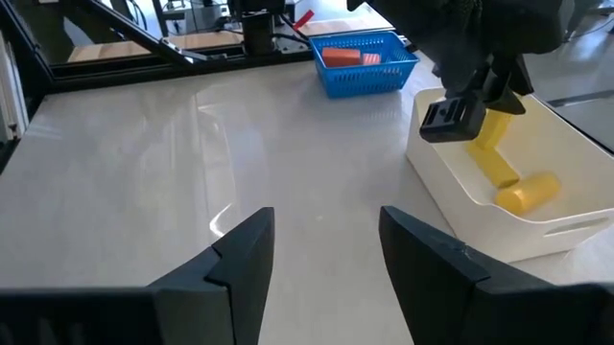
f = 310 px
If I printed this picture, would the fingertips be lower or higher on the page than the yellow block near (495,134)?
lower
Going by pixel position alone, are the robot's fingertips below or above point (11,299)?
above
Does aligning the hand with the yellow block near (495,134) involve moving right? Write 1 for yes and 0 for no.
1
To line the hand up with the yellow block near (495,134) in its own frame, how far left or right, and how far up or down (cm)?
21.3 to the right, 3.3 down
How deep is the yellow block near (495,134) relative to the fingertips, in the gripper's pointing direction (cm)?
26.1
